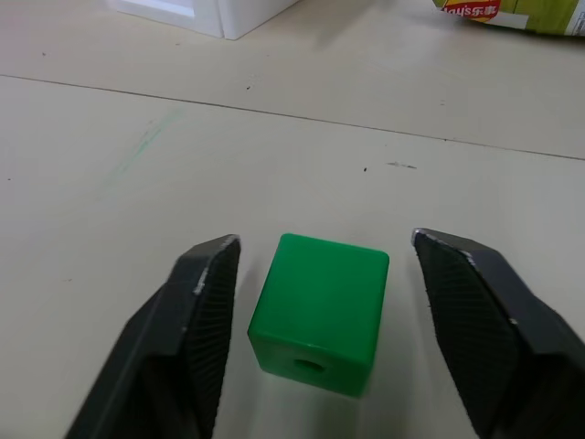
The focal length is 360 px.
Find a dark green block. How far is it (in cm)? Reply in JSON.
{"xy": [321, 312], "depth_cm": 8.3}
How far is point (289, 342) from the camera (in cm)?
7.9
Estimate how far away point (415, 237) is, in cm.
10.5
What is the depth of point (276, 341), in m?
0.080
